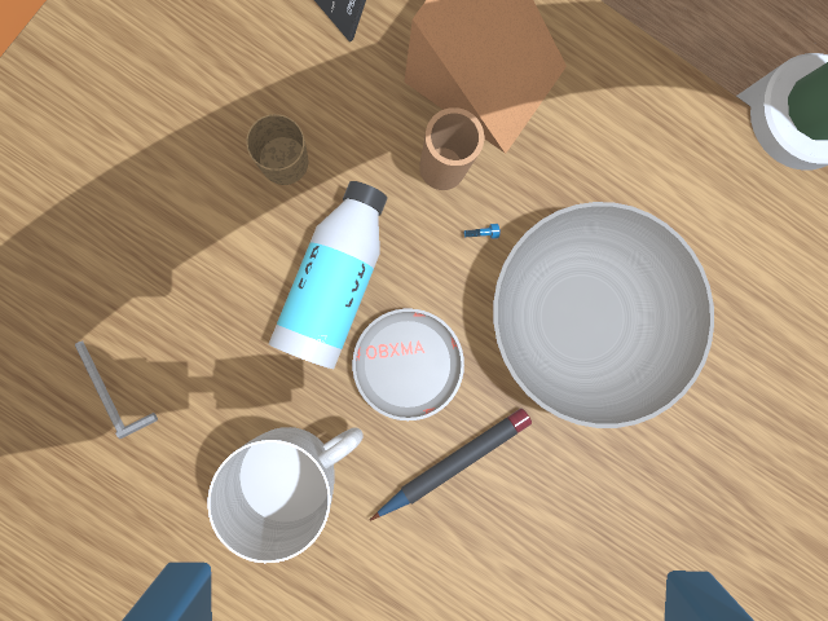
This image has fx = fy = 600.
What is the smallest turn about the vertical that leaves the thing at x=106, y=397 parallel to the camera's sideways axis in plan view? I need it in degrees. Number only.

63

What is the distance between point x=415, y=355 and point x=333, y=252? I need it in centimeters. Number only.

10.2

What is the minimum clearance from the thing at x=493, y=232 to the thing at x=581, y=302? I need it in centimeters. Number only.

2.6

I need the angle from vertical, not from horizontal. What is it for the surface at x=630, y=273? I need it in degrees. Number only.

56

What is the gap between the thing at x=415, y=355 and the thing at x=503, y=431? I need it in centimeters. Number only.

3.3

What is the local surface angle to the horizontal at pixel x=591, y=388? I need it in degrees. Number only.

39

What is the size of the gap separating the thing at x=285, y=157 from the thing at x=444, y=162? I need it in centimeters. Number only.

8.3

